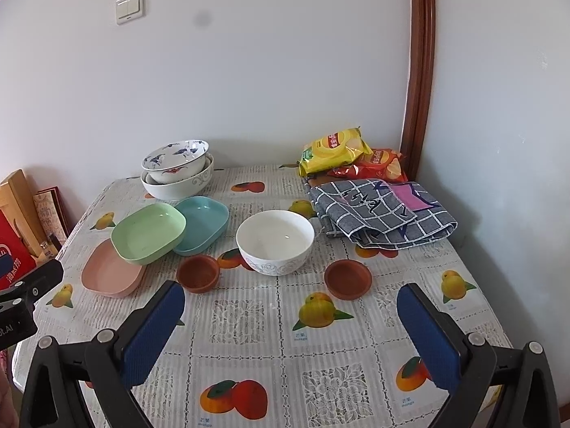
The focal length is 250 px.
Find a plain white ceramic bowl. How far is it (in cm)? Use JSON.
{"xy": [275, 241], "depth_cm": 43.0}
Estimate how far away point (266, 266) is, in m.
0.35
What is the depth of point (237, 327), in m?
0.32
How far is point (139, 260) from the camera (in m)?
0.34
